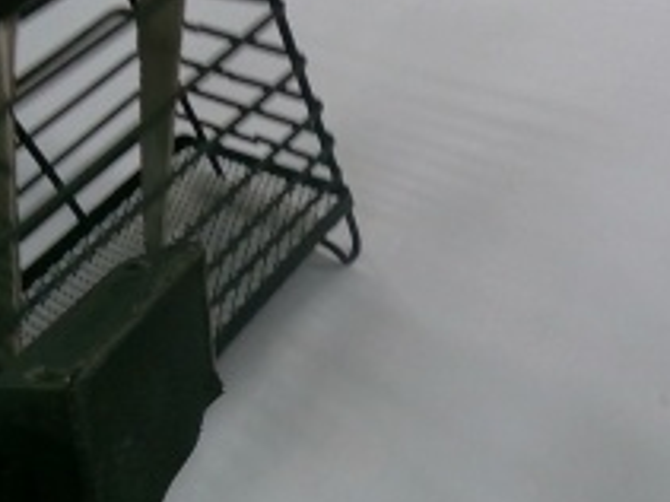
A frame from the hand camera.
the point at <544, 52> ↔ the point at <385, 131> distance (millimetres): 78
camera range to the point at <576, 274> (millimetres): 206
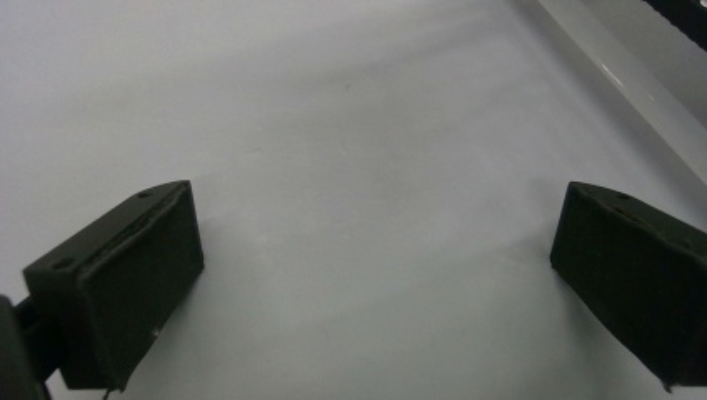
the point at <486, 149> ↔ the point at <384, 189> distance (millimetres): 44
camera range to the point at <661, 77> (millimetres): 153
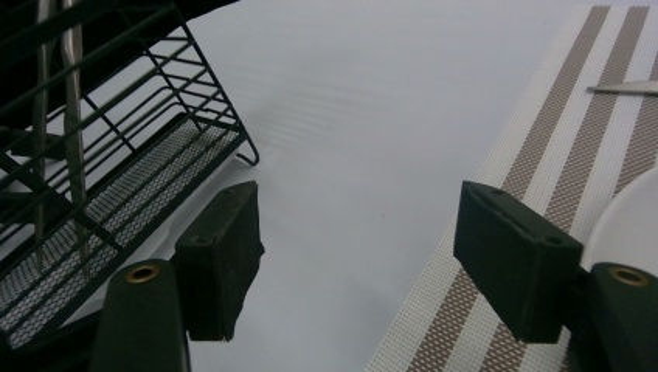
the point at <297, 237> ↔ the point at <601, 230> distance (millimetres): 144
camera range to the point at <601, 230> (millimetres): 142
